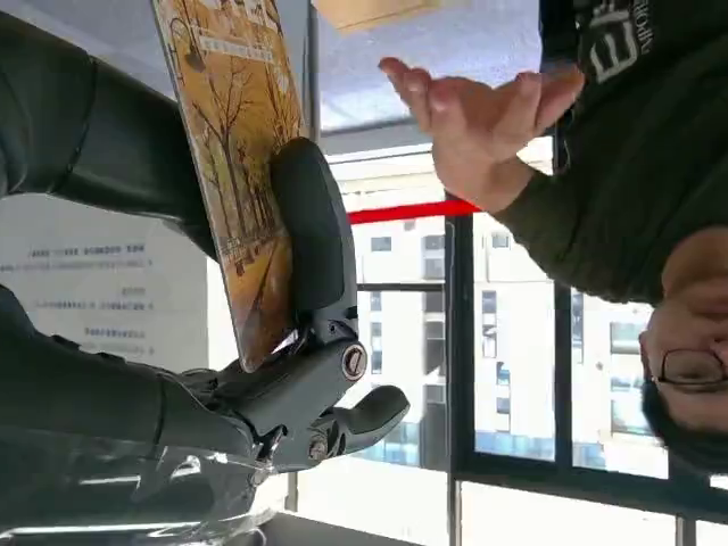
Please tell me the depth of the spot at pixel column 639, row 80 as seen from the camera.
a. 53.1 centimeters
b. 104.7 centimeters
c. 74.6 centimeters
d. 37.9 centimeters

c

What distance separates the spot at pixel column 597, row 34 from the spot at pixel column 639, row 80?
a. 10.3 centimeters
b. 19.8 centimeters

a

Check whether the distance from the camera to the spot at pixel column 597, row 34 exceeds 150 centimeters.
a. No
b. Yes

a

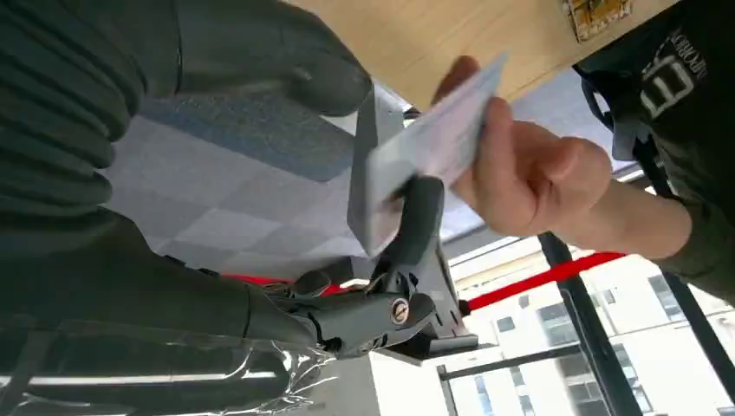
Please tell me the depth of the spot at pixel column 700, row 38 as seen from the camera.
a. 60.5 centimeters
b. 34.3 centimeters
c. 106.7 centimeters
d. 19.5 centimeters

a

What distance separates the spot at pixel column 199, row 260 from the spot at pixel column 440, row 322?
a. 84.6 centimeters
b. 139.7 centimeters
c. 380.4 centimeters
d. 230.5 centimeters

d

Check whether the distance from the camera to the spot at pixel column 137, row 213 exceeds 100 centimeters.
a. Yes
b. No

a

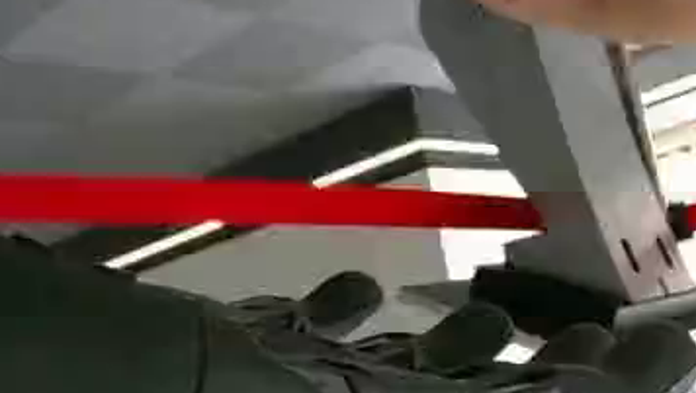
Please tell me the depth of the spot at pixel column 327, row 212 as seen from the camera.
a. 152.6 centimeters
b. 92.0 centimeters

b

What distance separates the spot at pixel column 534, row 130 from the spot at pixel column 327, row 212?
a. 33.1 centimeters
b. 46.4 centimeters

a

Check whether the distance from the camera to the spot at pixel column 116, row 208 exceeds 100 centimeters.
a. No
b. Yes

a

